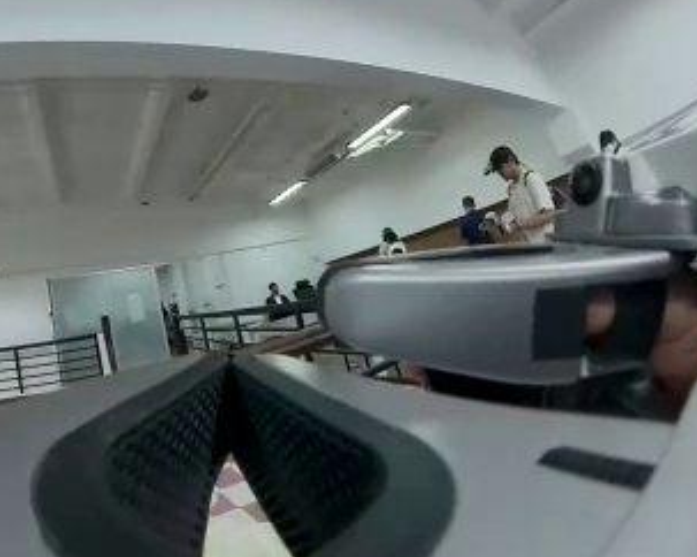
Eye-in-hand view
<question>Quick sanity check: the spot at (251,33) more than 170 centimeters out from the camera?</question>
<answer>No</answer>
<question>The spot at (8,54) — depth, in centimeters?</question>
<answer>56.8 centimeters</answer>
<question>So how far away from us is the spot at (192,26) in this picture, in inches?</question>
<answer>38.9 inches</answer>
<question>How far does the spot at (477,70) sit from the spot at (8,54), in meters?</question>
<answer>3.000 meters</answer>
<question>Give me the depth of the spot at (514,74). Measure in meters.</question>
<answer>3.044 meters</answer>
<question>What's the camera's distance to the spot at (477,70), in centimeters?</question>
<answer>250.1 centimeters</answer>
